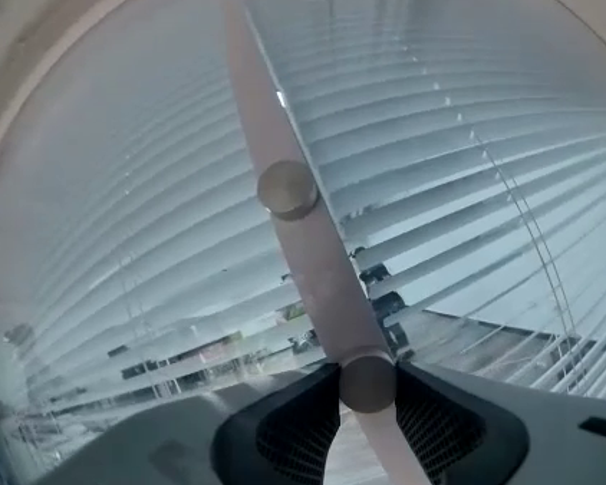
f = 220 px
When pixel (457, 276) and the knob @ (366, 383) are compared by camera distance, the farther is pixel (457, 276).
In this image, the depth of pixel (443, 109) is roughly 146 millimetres.
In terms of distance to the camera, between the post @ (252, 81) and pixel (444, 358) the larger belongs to the post @ (252, 81).
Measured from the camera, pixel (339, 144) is 148 millimetres away.
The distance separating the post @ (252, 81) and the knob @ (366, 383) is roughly 203 millimetres.
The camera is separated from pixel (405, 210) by 135 millimetres.
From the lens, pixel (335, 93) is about 159 millimetres away.
